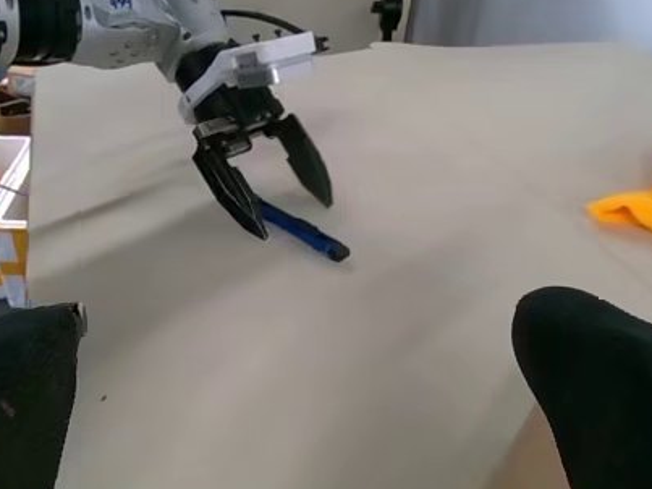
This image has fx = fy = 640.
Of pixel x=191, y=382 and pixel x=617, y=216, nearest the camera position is pixel x=191, y=382.
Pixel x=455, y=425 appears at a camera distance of 13.1 inches.
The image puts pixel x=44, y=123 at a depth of 23.1 inches.
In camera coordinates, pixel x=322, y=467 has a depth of 11.9 inches.
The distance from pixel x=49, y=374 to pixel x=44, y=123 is 22.5 inches.
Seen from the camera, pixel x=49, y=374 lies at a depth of 3.2 inches.
